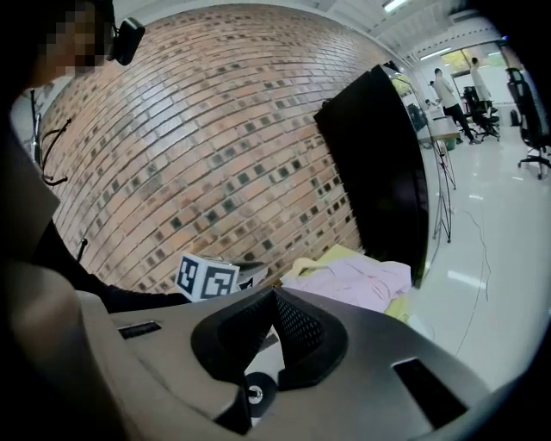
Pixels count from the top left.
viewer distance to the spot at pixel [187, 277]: 179 millimeters
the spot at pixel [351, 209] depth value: 764 millimeters
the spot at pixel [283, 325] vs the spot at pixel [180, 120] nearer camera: the spot at pixel [283, 325]
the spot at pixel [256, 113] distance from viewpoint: 520 millimeters
